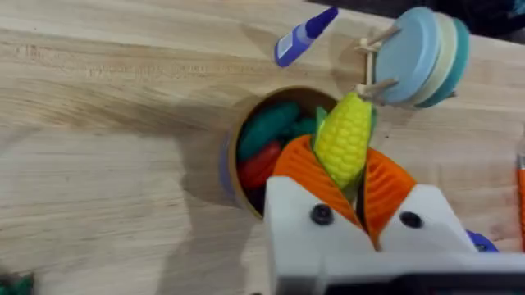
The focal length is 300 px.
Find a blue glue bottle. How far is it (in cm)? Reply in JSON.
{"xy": [305, 34], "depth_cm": 34.6}
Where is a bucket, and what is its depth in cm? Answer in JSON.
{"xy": [232, 174], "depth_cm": 26.1}
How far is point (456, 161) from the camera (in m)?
0.509
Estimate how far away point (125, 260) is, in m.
0.305
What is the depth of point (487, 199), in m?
0.523
